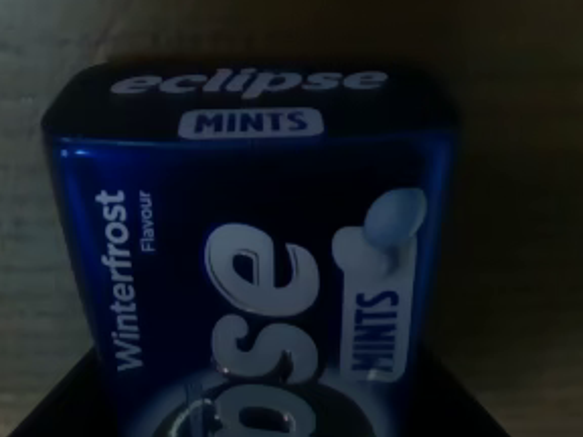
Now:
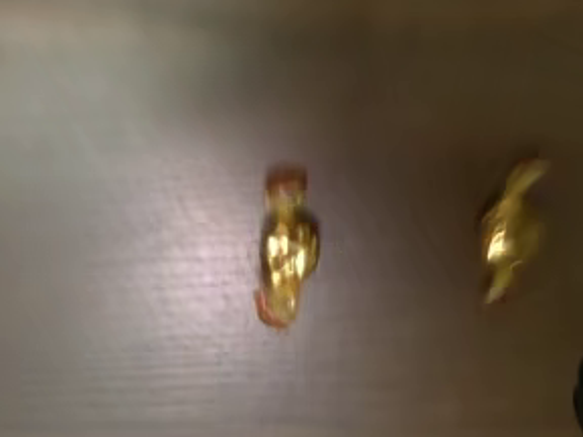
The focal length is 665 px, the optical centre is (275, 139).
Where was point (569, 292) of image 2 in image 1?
out of view
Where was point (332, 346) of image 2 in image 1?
out of view
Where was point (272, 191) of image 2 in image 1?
out of view
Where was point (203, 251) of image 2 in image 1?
out of view
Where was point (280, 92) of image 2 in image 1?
out of view
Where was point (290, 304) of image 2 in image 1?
out of view
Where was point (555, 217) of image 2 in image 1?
out of view
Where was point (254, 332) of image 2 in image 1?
out of view
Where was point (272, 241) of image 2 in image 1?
out of view
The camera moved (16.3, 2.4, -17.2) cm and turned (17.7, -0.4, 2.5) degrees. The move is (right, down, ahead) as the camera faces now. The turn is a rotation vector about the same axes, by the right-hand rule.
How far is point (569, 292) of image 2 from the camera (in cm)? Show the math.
Same point in image 1: out of view, so can't triangulate
Estimated depth ≈ 26.8 cm
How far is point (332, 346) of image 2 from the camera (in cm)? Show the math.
Same point in image 1: out of view, so can't triangulate
Estimated depth ≈ 26.7 cm
